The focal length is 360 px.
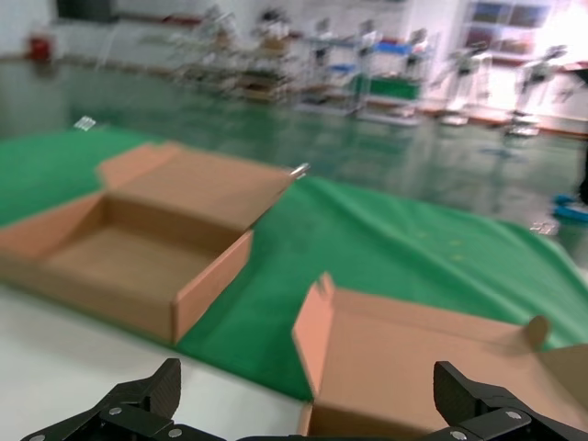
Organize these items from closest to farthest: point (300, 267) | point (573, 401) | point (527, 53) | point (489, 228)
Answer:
point (573, 401)
point (300, 267)
point (489, 228)
point (527, 53)

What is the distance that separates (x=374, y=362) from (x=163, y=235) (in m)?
0.347

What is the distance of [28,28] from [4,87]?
1.540 m

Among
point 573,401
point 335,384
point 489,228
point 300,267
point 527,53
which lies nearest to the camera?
point 335,384

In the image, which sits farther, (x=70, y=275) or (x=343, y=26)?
(x=343, y=26)

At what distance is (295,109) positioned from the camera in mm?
4832

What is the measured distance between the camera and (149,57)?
5511 millimetres

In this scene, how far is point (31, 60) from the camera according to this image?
530.9 centimetres

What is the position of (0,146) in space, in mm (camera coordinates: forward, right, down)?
(787, -654, -168)

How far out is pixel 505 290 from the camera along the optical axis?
514 millimetres

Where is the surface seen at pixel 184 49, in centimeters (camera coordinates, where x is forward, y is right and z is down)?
(525.5, -164.3, -255.1)

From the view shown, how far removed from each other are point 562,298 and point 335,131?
372.4 centimetres

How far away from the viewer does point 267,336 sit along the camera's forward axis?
389mm

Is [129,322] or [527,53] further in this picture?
[527,53]

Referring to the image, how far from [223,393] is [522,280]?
0.471m

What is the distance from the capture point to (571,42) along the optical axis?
4.370 meters

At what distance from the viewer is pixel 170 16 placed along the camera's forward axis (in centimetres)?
521.8

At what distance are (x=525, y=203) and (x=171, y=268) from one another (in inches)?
121.04

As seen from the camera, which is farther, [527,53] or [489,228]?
[527,53]

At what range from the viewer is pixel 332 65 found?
475.3 centimetres

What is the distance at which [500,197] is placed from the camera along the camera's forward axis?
2.851 metres

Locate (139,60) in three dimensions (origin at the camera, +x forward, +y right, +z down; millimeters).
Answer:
(5579, -2451, -2540)

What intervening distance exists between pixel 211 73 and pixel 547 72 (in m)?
4.359
